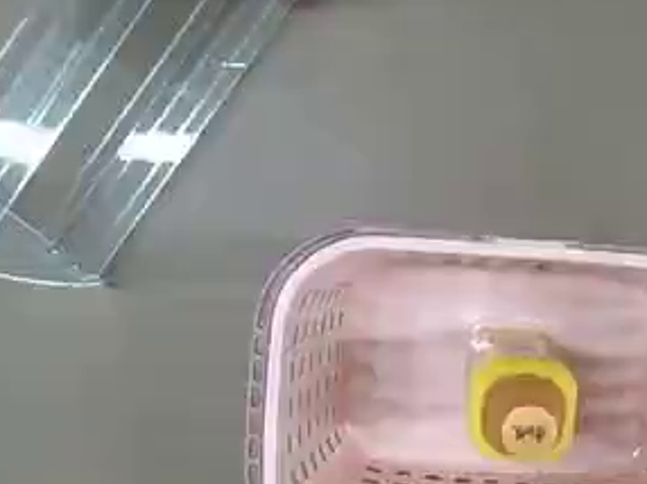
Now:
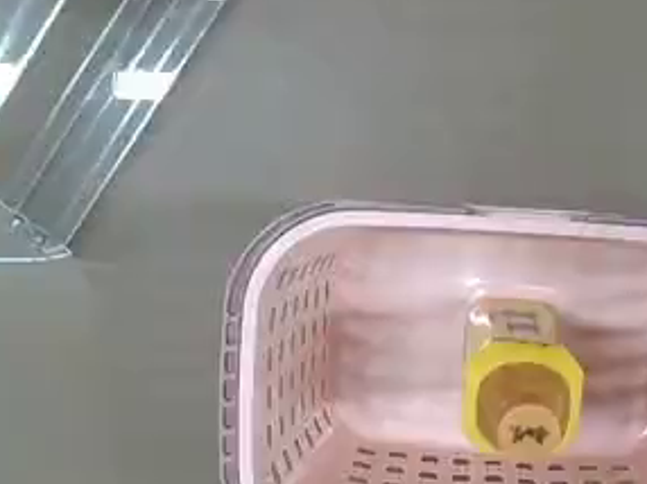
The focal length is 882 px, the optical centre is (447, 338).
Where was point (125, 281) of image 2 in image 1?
[153, 309]
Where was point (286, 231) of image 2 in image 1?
[310, 255]
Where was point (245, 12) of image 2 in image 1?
[272, 67]
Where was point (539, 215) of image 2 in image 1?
[538, 243]
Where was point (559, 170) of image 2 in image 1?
[555, 213]
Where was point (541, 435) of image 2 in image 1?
[540, 434]
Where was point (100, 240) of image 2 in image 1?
[131, 271]
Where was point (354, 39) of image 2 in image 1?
[370, 92]
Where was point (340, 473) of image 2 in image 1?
out of view
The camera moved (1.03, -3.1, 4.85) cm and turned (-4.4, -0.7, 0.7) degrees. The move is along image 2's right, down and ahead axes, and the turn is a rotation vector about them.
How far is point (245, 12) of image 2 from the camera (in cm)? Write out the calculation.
In image 1: (272, 67)
Lens distortion: small
Without the rotation = (272, 67) rotated by (4.4, 0.7, -0.7) degrees = (275, -6)
Disparity in x = 275 - 245 = 30 px
Pixels from centre = 275 - 447 = -172 px
Depth = (focal length * move right - pixels from centre * move ahead) / disparity = (882 * 1.03 - (-172) * 4.85) / 30 = (908.46 - (-834.2)) / 30 = 1742.66 / 30 = 58.1 cm
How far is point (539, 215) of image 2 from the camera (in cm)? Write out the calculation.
In image 1: (538, 243)
Lens distortion: small
Without the rotation = (538, 243) rotated by (4.4, 0.7, -0.7) degrees = (548, 172)
Disparity in y = 172 - 215 = -43 px
Pixels from centre = 172 - 338 = -166 px
Depth = (focal length * move down - pixels from centre * move ahead) / disparity = (882 * (-3.1) - (-166) * 4.85) / (-43) = (-2734.2 - (-805.1)) / (-43) = -1929.1 / (-43) = 44.9 cm
